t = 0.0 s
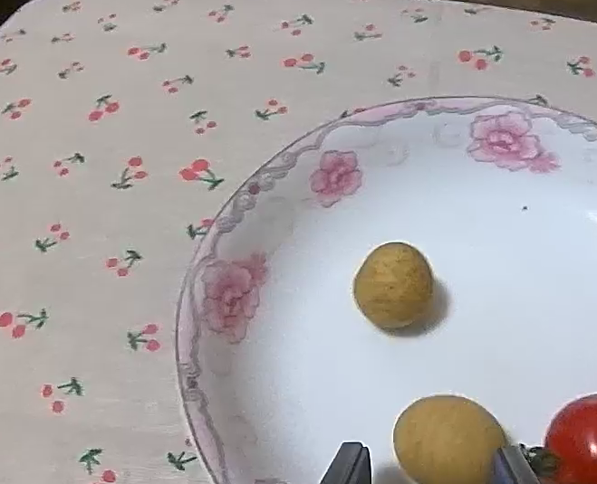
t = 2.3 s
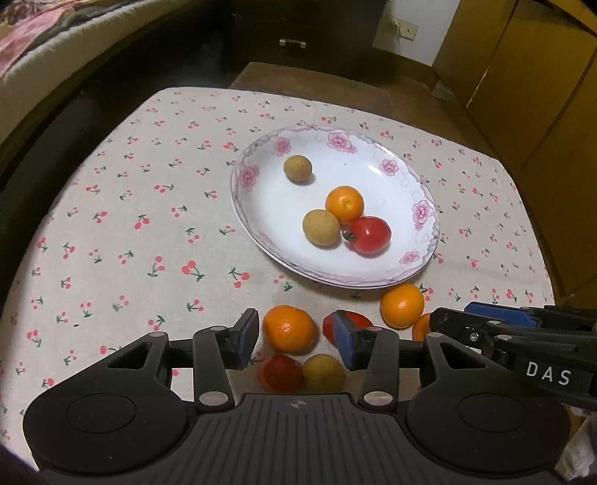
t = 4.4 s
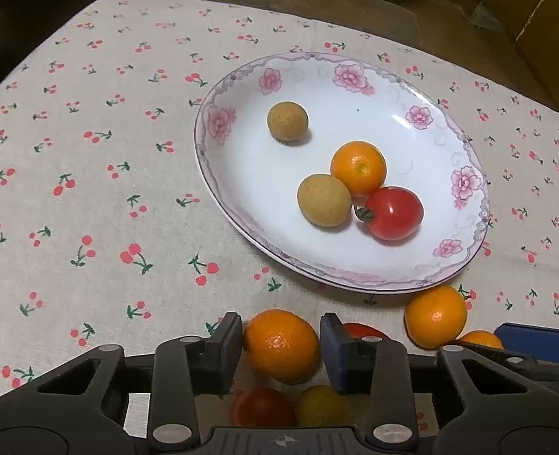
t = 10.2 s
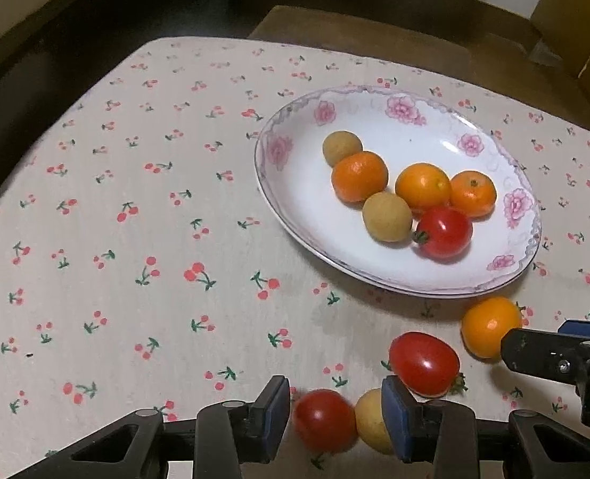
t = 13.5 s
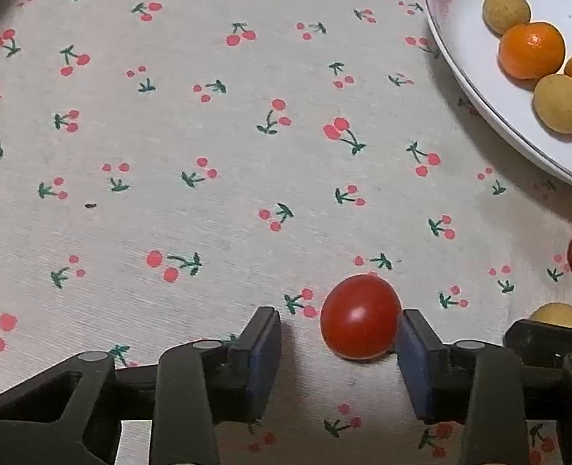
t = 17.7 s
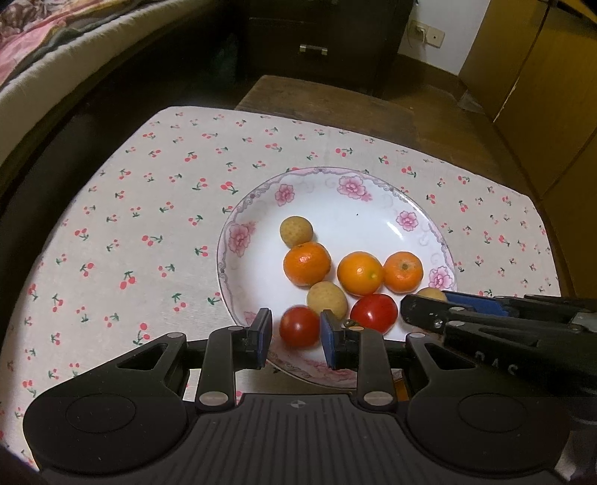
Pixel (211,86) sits 27.1 inches from the camera.
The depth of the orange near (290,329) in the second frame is 6.5 inches.
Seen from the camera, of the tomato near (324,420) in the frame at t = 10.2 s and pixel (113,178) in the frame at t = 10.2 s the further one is pixel (113,178) in the frame at t = 10.2 s.
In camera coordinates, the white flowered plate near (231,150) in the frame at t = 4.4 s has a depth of 8.6 inches.
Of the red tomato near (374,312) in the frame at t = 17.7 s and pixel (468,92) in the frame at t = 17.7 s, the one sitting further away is pixel (468,92) in the frame at t = 17.7 s.
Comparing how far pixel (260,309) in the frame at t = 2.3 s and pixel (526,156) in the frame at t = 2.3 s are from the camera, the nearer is pixel (260,309) in the frame at t = 2.3 s.
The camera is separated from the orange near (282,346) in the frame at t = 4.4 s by 5.5 inches.
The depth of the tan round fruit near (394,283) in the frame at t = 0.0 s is 7.8 inches.
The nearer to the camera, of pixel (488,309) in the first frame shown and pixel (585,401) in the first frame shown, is pixel (585,401) in the first frame shown.
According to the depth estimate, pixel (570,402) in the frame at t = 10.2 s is 7.2 inches from the camera.
